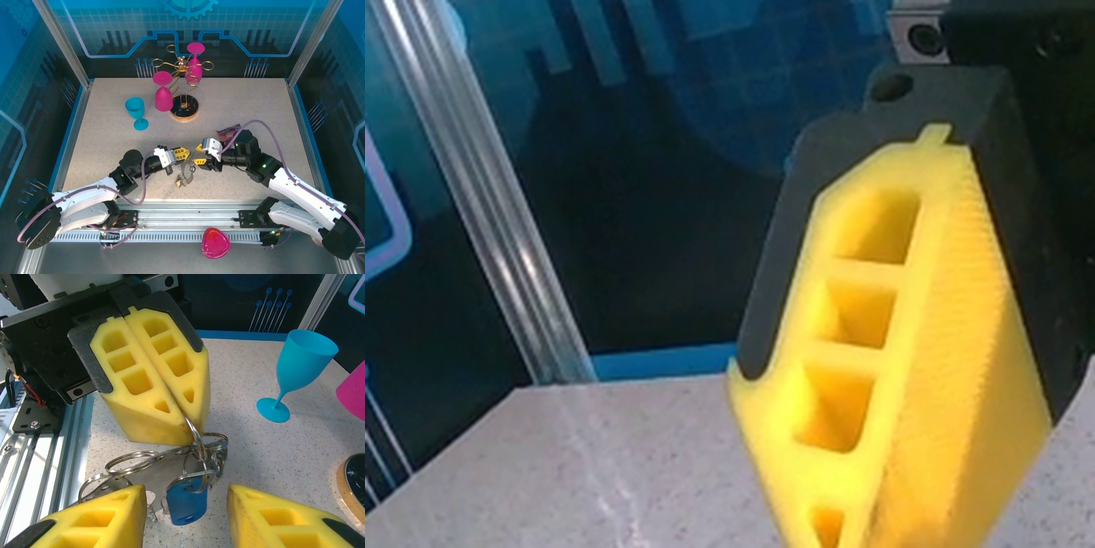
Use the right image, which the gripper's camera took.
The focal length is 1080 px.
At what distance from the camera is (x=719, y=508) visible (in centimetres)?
62.3

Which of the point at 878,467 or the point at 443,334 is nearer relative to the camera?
the point at 878,467

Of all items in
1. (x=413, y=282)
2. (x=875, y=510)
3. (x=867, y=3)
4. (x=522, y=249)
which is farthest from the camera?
(x=522, y=249)

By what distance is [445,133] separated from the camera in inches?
34.47

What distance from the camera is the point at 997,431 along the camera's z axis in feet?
0.469

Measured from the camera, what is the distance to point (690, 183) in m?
0.831

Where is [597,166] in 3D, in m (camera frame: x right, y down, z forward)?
(-0.102, -0.083, 0.865)

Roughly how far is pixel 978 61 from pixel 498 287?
0.805 m

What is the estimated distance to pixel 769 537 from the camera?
57.7cm

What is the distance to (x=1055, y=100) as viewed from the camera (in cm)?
14.1

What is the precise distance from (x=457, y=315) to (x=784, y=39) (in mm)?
349

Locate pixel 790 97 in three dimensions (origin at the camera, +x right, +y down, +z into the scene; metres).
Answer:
(0.044, -0.123, 0.762)

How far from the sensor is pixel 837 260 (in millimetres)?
133

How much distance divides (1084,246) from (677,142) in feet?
2.213

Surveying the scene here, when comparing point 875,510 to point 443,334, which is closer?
point 875,510

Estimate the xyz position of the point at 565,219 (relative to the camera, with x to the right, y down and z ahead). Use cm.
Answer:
(-13.3, -4.4, 90.2)

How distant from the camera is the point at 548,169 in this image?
2.911 feet

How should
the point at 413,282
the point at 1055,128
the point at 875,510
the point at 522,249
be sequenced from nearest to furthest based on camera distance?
the point at 875,510, the point at 1055,128, the point at 413,282, the point at 522,249

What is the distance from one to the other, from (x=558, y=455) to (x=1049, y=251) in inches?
25.47

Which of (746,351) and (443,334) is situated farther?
(443,334)

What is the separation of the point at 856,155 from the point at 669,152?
695 millimetres

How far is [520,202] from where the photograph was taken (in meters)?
0.904

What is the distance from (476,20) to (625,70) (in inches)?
5.11
